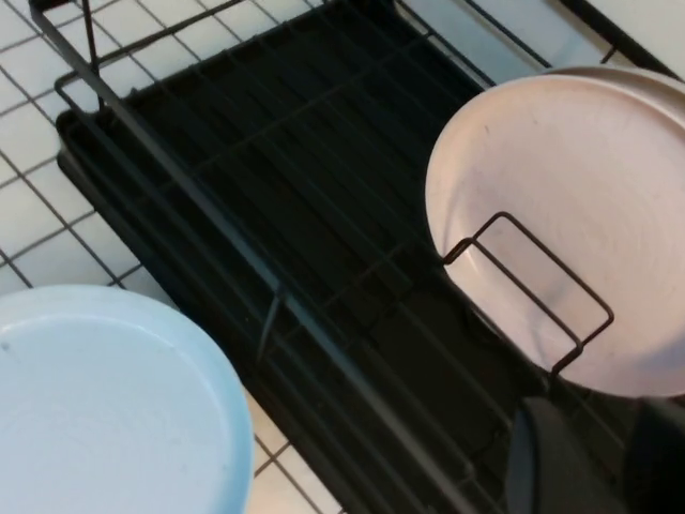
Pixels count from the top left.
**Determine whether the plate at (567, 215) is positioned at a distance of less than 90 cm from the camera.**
Yes

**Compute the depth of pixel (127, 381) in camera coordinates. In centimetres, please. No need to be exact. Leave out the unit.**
37

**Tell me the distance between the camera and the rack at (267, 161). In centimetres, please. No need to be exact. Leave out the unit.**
50

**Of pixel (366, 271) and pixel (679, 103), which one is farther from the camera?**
pixel (366, 271)

